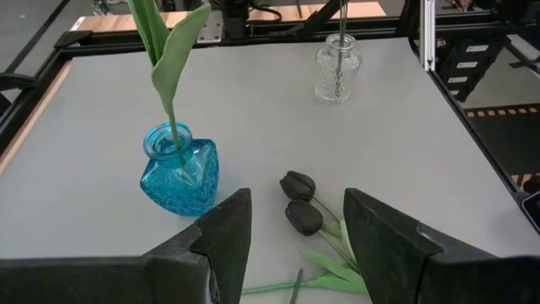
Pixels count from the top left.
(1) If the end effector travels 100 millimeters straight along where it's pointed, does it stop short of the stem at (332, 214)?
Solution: Yes
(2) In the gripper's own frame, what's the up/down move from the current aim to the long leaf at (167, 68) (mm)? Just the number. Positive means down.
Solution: -48
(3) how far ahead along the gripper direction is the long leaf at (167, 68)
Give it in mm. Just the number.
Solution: 67
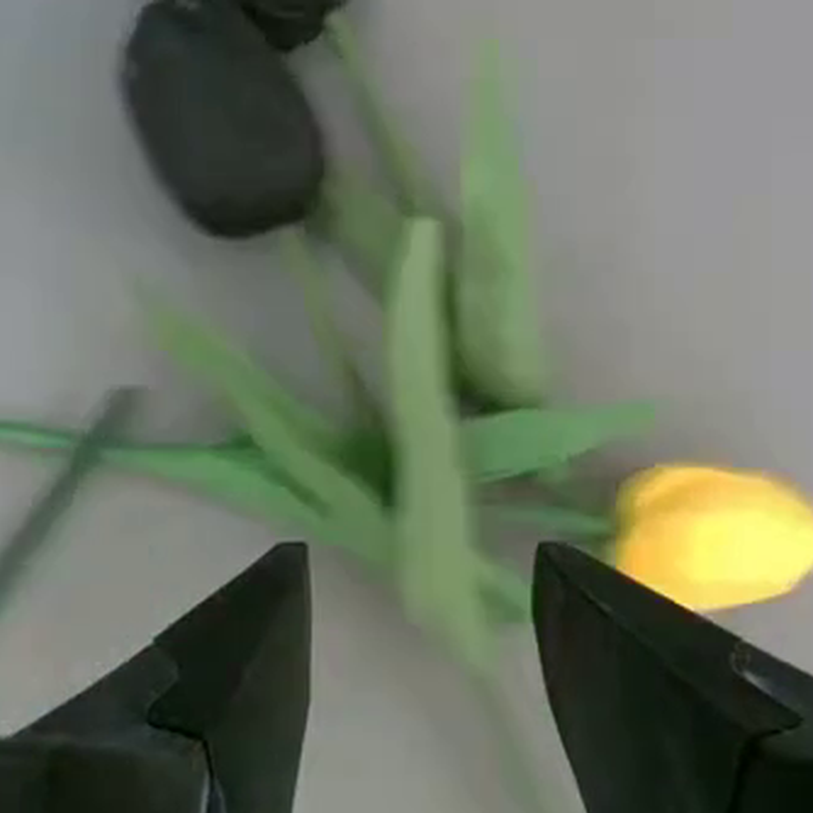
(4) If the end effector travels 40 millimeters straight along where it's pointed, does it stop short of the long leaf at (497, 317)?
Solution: Yes
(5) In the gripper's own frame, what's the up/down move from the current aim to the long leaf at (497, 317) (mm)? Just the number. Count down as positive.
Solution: -22
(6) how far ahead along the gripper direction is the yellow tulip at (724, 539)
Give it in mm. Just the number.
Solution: 57
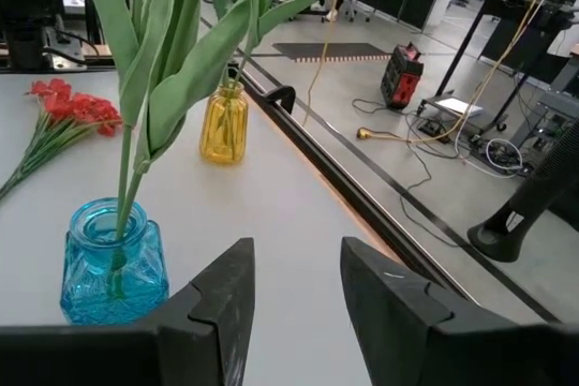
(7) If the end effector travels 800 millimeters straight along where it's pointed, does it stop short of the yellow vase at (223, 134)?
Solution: No
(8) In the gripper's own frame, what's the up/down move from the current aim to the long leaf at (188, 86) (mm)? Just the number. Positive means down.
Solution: -49
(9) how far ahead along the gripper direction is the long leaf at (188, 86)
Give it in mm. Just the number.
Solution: 29
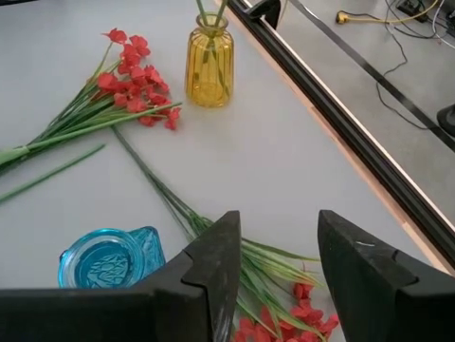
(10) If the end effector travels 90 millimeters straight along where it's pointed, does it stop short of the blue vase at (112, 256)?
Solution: No
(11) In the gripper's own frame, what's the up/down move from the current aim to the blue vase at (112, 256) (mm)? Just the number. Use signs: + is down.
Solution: 55
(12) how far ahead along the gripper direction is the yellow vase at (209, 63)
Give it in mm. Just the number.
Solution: 307
